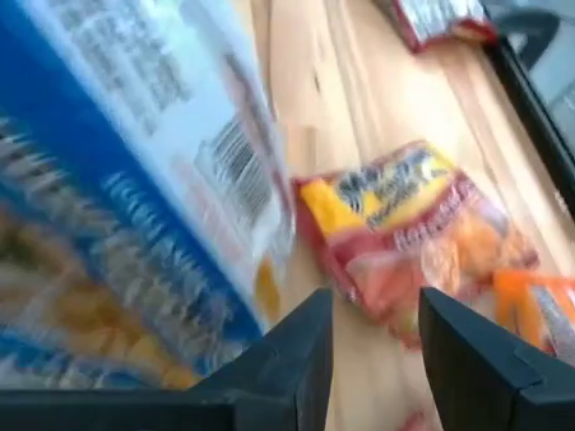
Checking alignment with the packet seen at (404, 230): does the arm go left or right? Right
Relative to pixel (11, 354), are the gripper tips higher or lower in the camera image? Higher
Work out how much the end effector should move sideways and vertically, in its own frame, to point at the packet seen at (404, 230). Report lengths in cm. 2.8 cm right, then 3.1 cm down
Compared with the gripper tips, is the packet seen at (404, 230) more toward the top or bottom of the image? Top
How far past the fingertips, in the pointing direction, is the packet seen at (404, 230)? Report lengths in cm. Around 14.0 cm
